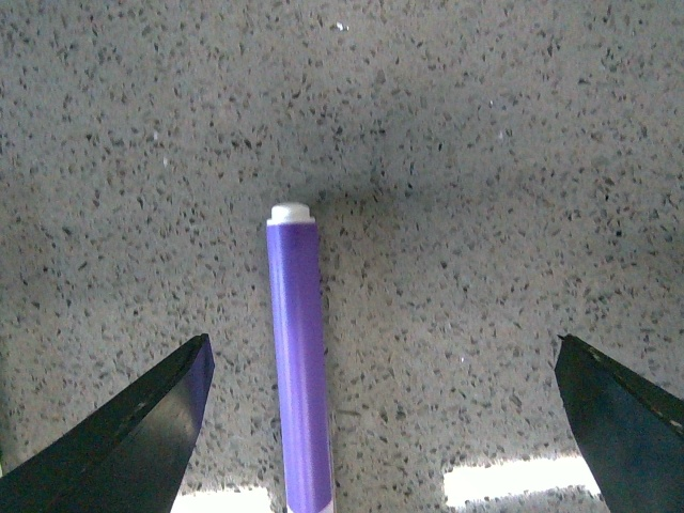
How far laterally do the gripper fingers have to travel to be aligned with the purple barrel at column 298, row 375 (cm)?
left: 2.2 centimetres
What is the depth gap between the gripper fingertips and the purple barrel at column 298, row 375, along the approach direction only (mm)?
approx. 20 millimetres
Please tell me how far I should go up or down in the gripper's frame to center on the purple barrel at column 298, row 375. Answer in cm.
down: 2.8 centimetres
